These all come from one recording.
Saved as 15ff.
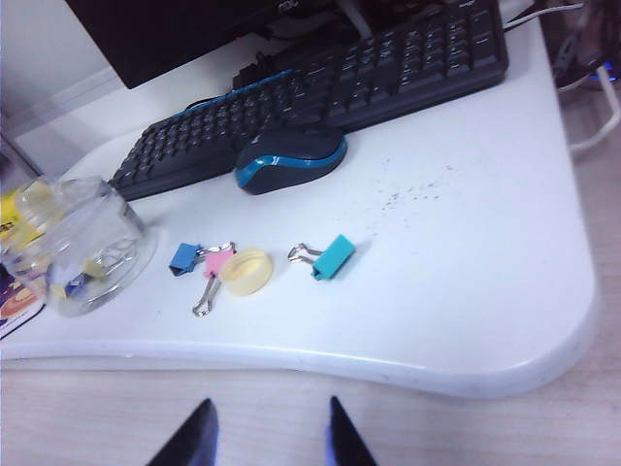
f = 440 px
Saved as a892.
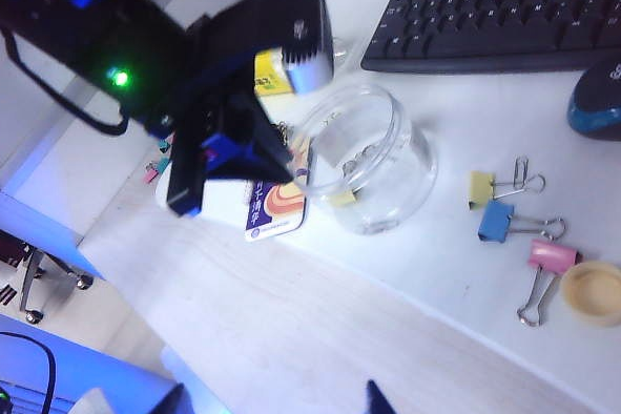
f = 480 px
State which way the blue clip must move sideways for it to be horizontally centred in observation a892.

left

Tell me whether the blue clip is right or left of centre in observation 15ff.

left

